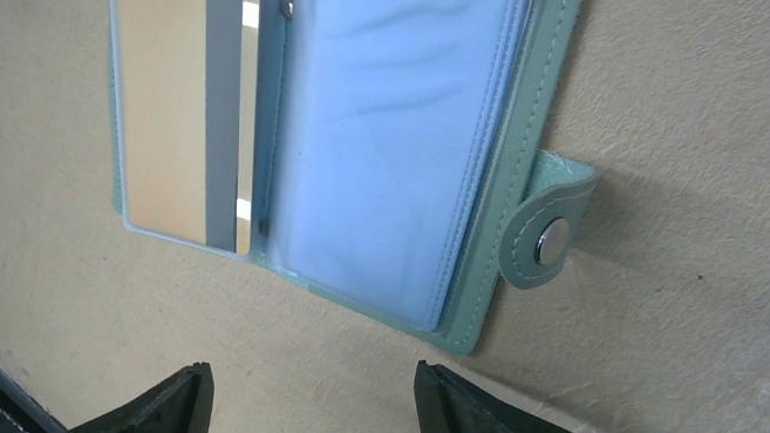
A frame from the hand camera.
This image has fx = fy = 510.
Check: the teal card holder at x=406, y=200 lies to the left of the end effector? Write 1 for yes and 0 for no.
0
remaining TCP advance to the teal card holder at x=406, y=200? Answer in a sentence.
Along the tool axis, the teal card holder at x=406, y=200 sits beyond the tool tip by 0.035 m.
